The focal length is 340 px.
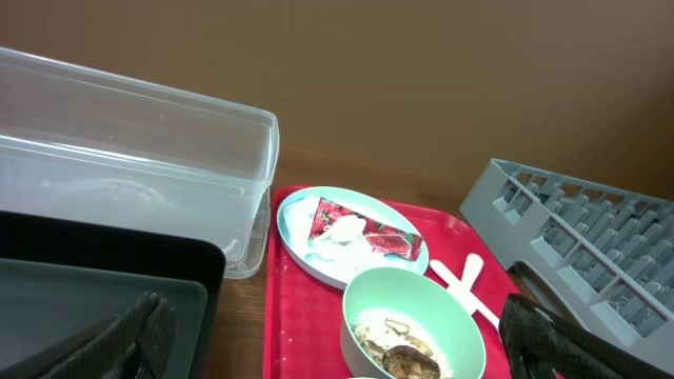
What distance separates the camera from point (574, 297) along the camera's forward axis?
376 mm

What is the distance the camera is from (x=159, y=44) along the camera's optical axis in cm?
50.9

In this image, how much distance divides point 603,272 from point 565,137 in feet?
1.43

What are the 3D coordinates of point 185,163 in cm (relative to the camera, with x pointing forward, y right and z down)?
(43.9, -19.6, -3.5)

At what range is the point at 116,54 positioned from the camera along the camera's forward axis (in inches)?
19.97

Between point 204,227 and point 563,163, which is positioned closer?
point 204,227

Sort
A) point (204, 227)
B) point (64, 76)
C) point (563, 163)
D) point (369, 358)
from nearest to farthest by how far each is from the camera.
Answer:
point (369, 358) → point (204, 227) → point (64, 76) → point (563, 163)

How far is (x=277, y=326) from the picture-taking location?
28.6 centimetres

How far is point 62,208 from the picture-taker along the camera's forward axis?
267mm

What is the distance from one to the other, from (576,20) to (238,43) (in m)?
0.57

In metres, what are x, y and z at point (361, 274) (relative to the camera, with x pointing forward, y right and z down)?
(0.300, 0.021, 0.073)

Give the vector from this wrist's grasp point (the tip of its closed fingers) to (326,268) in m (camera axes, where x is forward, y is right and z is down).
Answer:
(0.258, -0.010, 0.047)

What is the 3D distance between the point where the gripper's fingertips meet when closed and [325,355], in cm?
20.7

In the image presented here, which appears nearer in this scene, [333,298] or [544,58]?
[333,298]

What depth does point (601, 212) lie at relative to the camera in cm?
63.2

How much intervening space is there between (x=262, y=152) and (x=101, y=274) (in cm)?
21.2

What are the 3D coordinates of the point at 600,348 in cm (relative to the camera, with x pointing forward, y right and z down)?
(6.3, 4.9, 2.9)

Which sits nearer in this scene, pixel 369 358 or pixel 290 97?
pixel 369 358

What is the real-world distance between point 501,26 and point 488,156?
243 mm

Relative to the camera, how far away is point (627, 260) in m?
0.56

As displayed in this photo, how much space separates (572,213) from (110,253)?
0.70 metres

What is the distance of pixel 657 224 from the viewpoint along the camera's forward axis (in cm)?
66.3

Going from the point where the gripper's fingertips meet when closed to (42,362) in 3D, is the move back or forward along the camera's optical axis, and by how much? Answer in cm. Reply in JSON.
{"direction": "back", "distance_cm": 3.7}

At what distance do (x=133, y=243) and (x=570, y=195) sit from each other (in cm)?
69.5

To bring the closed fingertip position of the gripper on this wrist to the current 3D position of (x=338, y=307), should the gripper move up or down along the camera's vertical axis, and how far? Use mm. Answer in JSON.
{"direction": "down", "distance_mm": 77}

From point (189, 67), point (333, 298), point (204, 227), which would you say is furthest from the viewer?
point (189, 67)

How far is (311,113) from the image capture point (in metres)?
0.60
